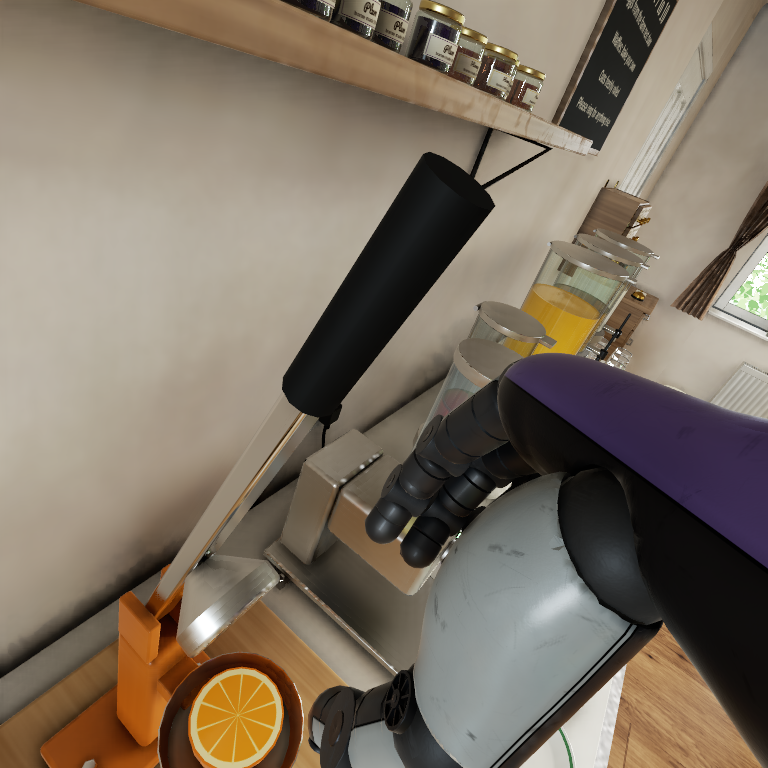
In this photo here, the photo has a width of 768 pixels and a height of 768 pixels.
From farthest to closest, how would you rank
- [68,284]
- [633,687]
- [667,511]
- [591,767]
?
[633,687] > [591,767] > [68,284] > [667,511]

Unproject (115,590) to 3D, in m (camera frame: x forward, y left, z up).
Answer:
(0.635, 0.358, -0.275)

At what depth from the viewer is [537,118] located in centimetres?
55.5

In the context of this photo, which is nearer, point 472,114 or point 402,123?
point 472,114

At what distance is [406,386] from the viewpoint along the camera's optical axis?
1176 mm

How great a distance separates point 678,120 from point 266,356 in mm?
2925

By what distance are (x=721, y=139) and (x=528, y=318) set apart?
3172 millimetres

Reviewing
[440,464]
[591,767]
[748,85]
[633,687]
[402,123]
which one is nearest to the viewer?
[440,464]

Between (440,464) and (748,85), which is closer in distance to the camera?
(440,464)

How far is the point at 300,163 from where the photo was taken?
487 millimetres

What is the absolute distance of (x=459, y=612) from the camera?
0.129 m

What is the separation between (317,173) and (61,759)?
2.071 ft

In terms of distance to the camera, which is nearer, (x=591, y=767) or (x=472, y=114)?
(x=472, y=114)

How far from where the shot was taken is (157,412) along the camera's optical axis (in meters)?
0.516

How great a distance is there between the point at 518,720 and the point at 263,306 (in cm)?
50.7

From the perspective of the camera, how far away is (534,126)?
56.0cm

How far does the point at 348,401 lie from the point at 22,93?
696 mm

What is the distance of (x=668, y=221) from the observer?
318.0cm

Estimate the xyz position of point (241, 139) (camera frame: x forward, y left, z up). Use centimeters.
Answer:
(41.6, 12.4, 21.3)

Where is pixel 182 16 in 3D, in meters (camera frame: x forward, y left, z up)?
(0.195, 0.082, 0.150)

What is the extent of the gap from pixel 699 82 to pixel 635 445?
10.412 ft

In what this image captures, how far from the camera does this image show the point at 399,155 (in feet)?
2.035

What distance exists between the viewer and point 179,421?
21.78 inches
